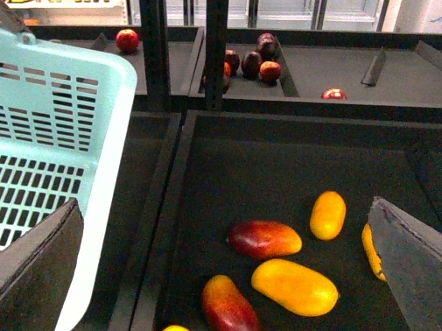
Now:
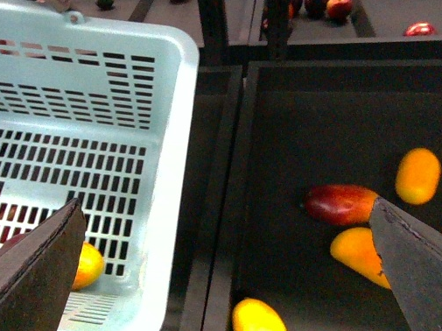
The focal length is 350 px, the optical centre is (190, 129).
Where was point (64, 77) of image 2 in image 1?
[9, 94]
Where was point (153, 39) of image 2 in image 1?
[98, 64]
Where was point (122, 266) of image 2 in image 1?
hidden
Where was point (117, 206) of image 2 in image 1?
hidden
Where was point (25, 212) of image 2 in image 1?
out of view
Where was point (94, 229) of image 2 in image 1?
hidden
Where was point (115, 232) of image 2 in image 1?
hidden
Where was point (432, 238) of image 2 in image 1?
on the gripper
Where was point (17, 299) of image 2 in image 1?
on the gripper
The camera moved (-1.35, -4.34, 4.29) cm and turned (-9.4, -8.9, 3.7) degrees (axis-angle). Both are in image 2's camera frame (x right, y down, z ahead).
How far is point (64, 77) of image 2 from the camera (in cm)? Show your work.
Match in image 1: (9, 94)
Lens distortion: small
With the camera's turn undone = (9, 94) rotated by (9.4, 8.9, -3.7) degrees = (66, 48)
Parallax in y = 48 - 77 = -29 px
Pixels from centre = 48 - 129 = -81 px
Depth = (focal length · move down - pixels from centre · move ahead) / parallax = (350 · (-4.34) - (-81) · 4.29) / (-29) = (-1519 - (-347.49)) / (-29) = -1171.51 / (-29) = 40.4 cm
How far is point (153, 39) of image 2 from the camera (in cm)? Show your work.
Match in image 1: (98, 64)
Lens distortion: small
With the camera's turn undone = (98, 64) rotated by (9.4, 8.9, -3.7) degrees = (146, 10)
Parallax in y = 10 - 39 = -29 px
Pixels from centre = 10 - 129 = -119 px
Depth = (focal length · move down - pixels from centre · move ahead) / parallax = (350 · (-4.34) - (-119) · 4.29) / (-29) = (-1519 - (-510.51)) / (-29) = -1008.49 / (-29) = 34.8 cm
